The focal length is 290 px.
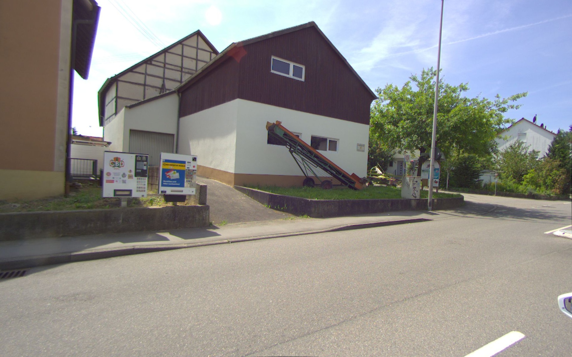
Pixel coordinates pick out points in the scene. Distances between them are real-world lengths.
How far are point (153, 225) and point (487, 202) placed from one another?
65.9 feet

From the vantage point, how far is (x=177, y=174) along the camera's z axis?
7685mm

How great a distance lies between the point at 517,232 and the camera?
869cm

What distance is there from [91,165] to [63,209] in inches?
469

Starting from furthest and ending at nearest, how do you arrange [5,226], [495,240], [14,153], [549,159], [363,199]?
[549,159]
[363,199]
[14,153]
[495,240]
[5,226]

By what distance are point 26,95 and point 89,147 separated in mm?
10295

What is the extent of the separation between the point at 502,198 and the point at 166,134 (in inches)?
978

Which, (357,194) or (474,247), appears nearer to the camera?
(474,247)

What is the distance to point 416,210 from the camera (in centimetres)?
1308

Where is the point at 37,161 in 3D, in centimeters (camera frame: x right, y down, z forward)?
(-739, -54, 864)

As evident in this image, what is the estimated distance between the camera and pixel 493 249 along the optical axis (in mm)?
6575

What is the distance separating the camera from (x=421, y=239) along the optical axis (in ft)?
24.2

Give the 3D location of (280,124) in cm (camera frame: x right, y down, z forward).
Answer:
(-32, -229, 1245)

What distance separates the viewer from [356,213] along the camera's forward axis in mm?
11092

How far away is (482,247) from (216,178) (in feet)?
35.4

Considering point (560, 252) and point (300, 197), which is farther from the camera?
point (300, 197)

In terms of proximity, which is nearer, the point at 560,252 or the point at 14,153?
the point at 560,252

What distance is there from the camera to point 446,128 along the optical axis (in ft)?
50.0

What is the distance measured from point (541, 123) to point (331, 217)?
5607 centimetres

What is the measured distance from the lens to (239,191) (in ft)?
40.0

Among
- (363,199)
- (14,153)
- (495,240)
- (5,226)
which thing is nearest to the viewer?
(5,226)

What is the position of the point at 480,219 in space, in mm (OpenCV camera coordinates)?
(7484, 1459, 11386)

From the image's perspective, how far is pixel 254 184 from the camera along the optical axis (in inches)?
517
